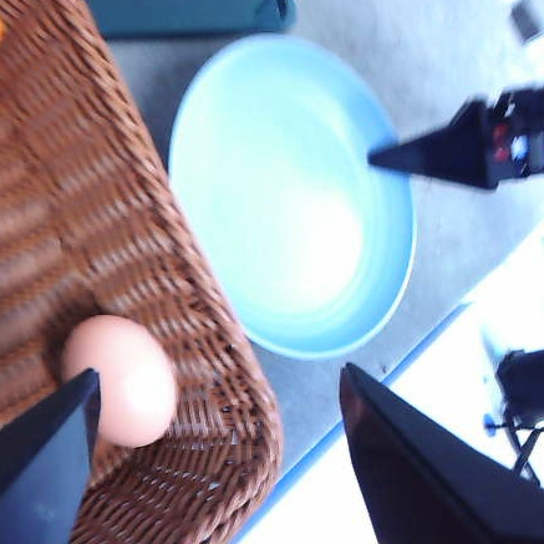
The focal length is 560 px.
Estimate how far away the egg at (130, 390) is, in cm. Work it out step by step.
Actual size ≈ 5.9 cm
Edge pixels: (86, 319), (159, 437)
Apparent size = sqrt((159 - 86)^2 + (437 - 319)^2) = 139 px
Depth = focal length * actual size / apparent size = 560 * 5.9 / 139 = 23.8 cm
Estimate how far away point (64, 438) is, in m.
0.10
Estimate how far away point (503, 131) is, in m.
0.37
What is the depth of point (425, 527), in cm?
8.5
